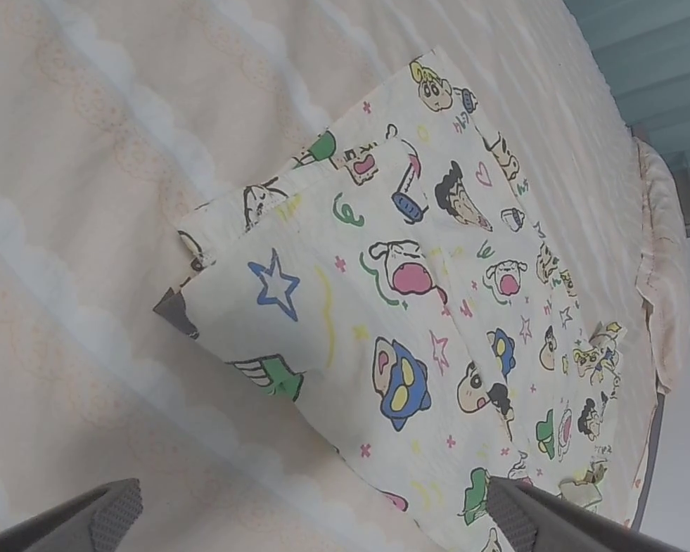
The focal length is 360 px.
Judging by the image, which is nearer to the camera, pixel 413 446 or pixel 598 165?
pixel 413 446

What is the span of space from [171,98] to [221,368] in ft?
0.395

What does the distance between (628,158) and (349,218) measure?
44.48 inches

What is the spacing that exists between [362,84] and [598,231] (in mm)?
490

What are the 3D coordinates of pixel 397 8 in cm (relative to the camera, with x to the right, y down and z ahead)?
(4.6, -21.8, 26.4)

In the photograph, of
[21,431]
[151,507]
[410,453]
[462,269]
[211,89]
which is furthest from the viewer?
[462,269]

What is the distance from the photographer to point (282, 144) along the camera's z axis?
17.6cm

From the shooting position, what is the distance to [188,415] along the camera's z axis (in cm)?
12.9

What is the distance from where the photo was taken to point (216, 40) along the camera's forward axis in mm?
162

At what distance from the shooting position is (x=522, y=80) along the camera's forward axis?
40.7 cm

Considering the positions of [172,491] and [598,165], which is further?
[598,165]

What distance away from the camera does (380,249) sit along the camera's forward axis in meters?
0.197

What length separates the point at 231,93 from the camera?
0.534ft

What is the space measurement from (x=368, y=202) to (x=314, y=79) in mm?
77

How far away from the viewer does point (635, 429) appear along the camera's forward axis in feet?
2.153

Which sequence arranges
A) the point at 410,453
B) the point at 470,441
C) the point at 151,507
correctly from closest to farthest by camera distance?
the point at 151,507, the point at 410,453, the point at 470,441

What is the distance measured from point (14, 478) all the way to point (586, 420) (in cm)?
52.7

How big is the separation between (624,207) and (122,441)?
3.122 feet

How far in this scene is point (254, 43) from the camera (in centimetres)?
17.5

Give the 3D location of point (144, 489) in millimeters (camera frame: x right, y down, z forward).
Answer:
(-76, 81, 114)

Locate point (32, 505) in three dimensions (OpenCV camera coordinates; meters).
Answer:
(-0.113, 0.082, 0.088)

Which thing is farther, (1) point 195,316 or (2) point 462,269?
(2) point 462,269

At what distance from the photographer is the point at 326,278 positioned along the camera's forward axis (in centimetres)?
16.1
